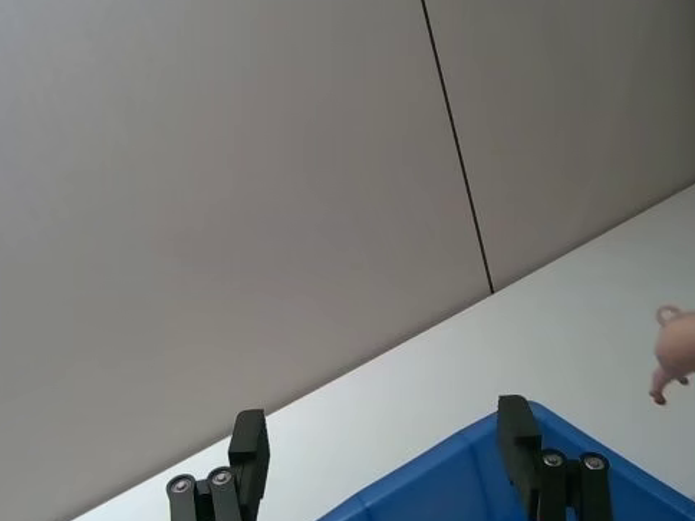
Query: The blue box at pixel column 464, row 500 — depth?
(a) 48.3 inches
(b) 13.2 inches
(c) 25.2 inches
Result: (b) 13.2 inches
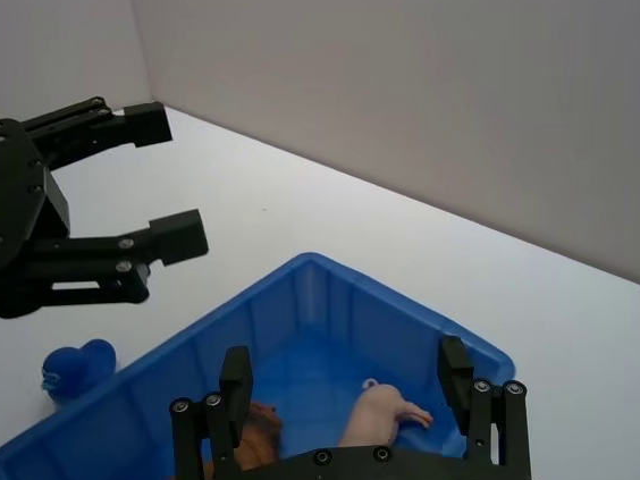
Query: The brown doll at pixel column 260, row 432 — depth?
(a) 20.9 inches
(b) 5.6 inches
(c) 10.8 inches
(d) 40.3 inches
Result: (c) 10.8 inches
